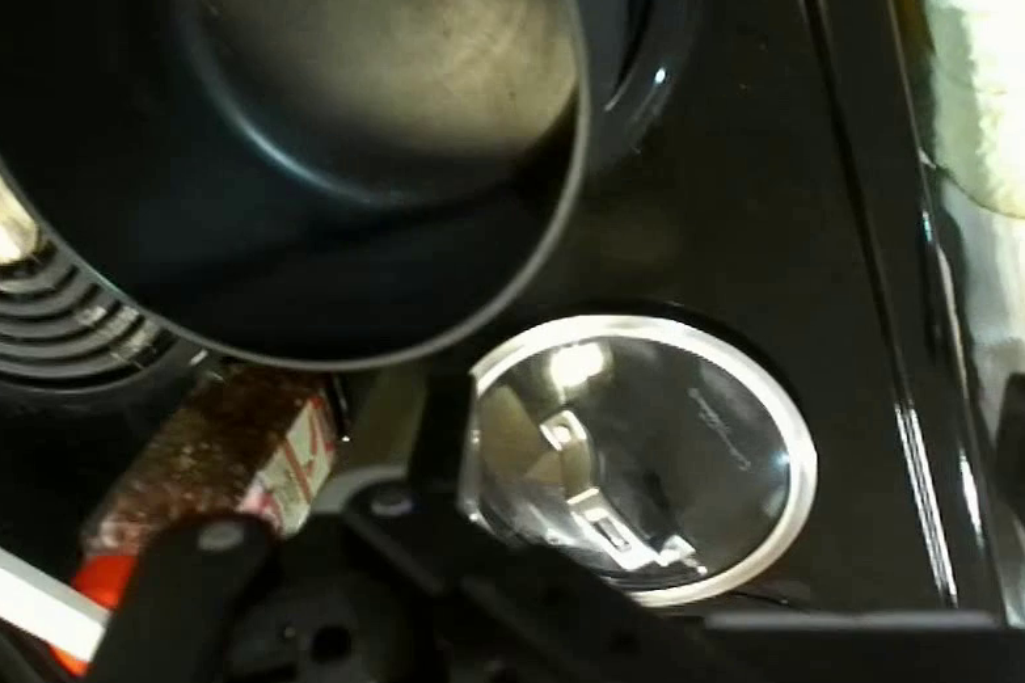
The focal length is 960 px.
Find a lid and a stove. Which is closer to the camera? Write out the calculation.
Lid: at (656, 454), depth ≈ 45.0 cm
Stove: at (743, 210), depth ≈ 38.4 cm
Depths: 38.4 < 45.0
Closer to the camera: stove
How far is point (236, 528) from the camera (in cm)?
10.8
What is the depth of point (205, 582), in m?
0.10
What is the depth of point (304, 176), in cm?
38.8
